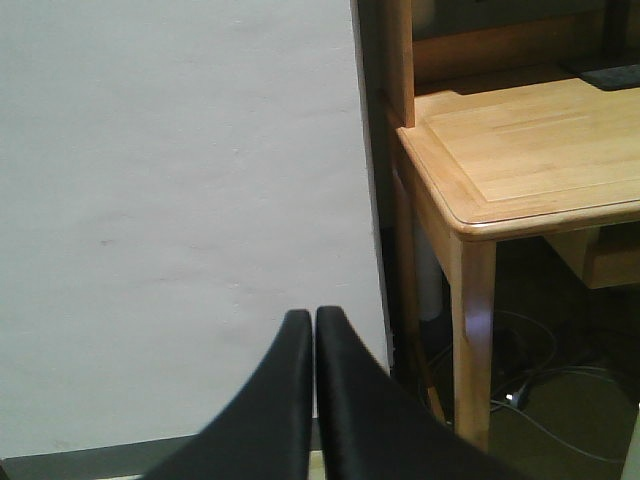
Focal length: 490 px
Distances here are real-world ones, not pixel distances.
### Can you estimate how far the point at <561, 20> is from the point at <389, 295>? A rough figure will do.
about 28in

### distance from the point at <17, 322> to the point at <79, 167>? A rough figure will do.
about 14in

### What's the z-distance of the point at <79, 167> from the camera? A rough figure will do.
about 31in

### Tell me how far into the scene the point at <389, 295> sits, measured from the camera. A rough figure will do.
about 49in

